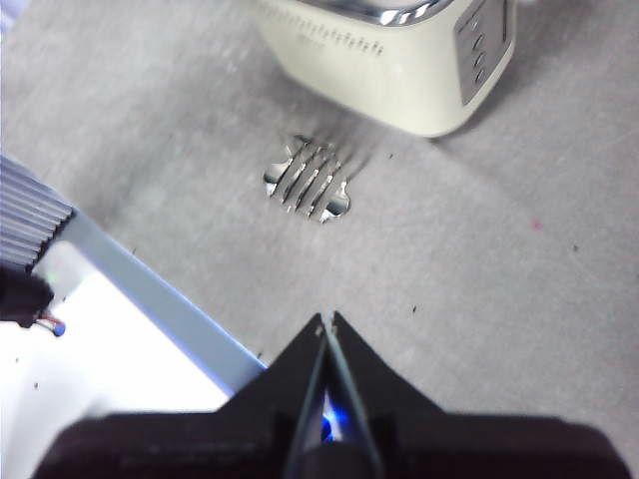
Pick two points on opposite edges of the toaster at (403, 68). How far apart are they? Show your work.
True span ≈ 23.3 cm
Edge pixels: (284, 68), (504, 68)
Span in the image = 504 - 284 = 220 px
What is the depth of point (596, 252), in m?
0.38
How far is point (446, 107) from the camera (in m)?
0.40
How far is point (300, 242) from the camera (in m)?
0.48
